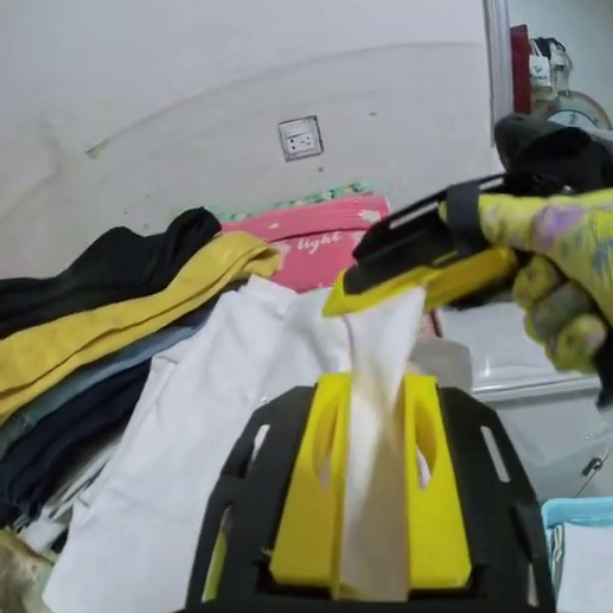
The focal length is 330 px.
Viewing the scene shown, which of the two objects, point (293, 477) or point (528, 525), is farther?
point (293, 477)

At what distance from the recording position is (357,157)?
2.590ft

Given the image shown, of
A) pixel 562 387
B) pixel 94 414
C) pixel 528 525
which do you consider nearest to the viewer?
pixel 528 525

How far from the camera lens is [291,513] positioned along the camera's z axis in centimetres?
6.7

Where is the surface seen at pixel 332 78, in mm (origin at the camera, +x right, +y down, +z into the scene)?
(32, -527, 695)

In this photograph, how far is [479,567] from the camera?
0.154ft

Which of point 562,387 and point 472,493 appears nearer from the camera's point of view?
point 472,493

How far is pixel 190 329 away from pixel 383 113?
2.210 ft

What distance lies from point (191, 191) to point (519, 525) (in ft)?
3.240

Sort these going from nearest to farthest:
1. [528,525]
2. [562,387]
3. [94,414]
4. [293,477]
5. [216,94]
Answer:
[528,525] < [293,477] < [94,414] < [562,387] < [216,94]

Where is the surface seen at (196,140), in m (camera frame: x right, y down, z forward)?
(-0.295, -0.429, 0.818)

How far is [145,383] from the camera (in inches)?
11.83

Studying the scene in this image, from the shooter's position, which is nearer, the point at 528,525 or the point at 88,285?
the point at 528,525

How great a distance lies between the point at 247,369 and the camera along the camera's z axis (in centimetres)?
27.9

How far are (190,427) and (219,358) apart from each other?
7.2 centimetres

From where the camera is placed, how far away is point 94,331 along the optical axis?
0.859 ft

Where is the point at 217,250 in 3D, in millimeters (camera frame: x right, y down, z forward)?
(-95, -60, 358)

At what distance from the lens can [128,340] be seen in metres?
0.278

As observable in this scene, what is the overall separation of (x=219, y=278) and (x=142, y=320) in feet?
0.289

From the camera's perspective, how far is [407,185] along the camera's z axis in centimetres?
80.7

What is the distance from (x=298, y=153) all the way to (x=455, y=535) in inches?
34.14

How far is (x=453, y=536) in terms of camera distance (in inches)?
2.15
